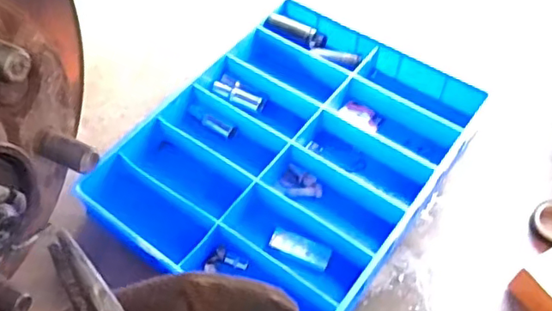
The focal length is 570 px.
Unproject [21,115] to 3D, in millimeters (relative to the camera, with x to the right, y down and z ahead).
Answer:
(-114, -18, 251)

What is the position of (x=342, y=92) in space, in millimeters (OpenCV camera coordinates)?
(92, -88, 795)

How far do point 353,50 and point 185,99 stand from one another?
25.9 cm

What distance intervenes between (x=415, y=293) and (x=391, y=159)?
17.8cm

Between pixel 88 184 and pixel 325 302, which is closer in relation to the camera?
pixel 325 302

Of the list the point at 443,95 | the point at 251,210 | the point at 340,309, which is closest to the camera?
the point at 340,309

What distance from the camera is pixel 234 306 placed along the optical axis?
0.249 m

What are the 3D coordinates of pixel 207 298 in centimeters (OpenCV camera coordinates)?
(-3.0, 6.3, 24.8)

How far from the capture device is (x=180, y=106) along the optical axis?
2.523 feet

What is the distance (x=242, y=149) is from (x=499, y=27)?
1.584ft

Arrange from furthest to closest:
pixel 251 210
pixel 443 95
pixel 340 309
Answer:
pixel 443 95 > pixel 251 210 > pixel 340 309

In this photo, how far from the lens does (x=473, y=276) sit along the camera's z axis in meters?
0.676

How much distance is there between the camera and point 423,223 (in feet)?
2.378

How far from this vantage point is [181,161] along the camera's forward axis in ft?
2.479

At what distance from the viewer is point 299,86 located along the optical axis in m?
0.785

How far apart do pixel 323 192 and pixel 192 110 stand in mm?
213

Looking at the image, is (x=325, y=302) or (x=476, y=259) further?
(x=476, y=259)

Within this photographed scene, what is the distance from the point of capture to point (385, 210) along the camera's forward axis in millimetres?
690

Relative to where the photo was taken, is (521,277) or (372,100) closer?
(521,277)

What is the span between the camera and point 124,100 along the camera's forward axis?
2.692 ft

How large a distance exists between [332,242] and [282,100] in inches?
9.04

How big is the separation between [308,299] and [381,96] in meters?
0.312

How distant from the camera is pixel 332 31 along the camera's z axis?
33.68 inches
